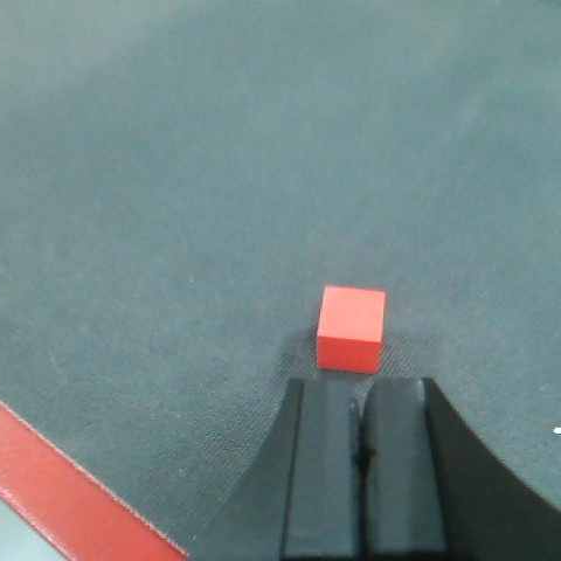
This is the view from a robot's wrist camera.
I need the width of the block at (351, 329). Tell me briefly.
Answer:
It's about 3.4 cm across.
